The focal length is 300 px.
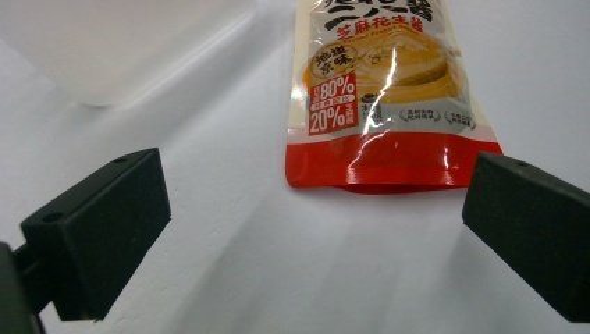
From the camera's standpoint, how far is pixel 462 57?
0.533ft

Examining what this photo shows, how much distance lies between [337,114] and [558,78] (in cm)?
11.8

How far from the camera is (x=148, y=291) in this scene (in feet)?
0.381

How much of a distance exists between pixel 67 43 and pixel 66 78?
0.069ft

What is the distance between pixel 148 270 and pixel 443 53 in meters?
0.163

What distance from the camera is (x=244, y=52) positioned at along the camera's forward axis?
0.180 meters

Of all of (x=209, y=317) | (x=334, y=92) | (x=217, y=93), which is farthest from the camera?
(x=217, y=93)

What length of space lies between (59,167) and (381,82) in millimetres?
162

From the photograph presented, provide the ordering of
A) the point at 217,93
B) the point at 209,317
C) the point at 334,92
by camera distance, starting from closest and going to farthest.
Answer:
the point at 209,317 → the point at 334,92 → the point at 217,93

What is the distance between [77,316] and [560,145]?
180 mm

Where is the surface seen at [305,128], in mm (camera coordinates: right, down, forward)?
(5, -17, 136)

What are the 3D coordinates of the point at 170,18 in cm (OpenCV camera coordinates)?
(-6.4, -7.7, 15.6)

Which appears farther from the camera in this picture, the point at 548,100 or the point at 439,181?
the point at 548,100

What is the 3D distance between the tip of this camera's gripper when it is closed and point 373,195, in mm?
28

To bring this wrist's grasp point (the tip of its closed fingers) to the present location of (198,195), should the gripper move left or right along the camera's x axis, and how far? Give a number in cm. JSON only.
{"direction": "left", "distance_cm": 5.3}

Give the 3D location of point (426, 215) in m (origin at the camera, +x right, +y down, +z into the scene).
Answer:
(0.054, 0.020, 0.121)

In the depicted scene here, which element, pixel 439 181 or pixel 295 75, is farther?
pixel 295 75

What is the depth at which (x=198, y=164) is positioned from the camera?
0.470ft

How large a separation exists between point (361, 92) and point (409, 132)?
28 mm

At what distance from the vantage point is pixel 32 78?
187 millimetres

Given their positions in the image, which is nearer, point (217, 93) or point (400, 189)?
point (400, 189)

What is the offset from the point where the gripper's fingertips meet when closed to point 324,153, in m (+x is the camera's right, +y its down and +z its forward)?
(0.003, -0.012, 0.015)

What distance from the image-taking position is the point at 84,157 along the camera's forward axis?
0.497 feet

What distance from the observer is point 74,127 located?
0.163 meters

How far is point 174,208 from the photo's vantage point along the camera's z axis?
13.3 cm

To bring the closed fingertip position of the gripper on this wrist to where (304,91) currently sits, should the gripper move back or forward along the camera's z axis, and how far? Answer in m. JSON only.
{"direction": "forward", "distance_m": 0.035}

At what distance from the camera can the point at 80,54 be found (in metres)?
0.136
